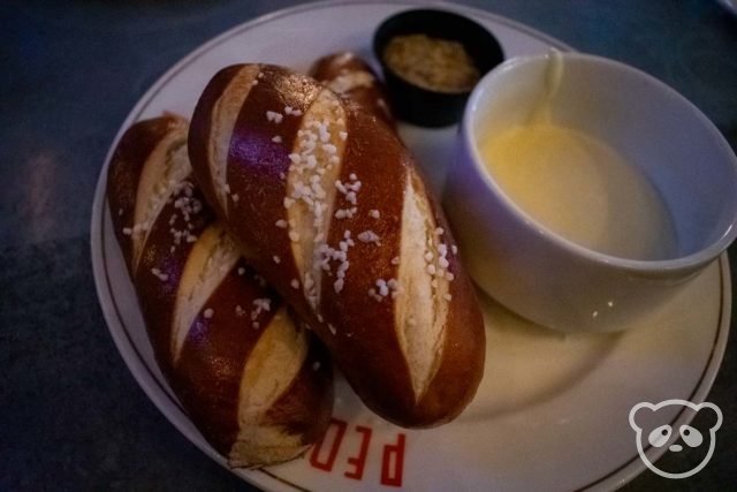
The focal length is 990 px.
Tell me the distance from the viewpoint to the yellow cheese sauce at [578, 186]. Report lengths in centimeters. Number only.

38.8

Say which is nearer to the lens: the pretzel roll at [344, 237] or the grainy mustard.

pretzel roll

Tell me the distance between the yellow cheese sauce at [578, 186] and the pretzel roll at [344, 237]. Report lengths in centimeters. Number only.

11.0

